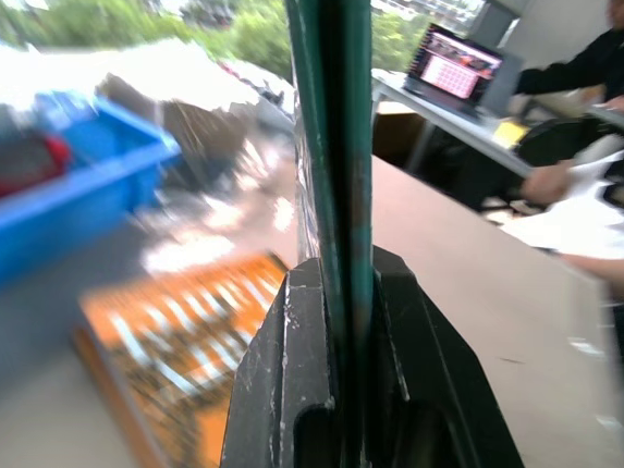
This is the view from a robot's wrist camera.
Pixel column 255, row 156 lies at roughly 0.518 m from the camera.
Between pixel column 285, row 356 and pixel column 583, row 256, the distance is 0.981 m.
The estimated depth of pixel column 109, row 460 from the camera is 0.199 m.
Depth comparison of pixel column 151, row 103 and pixel column 583, row 256: the farther is pixel column 583, row 256.
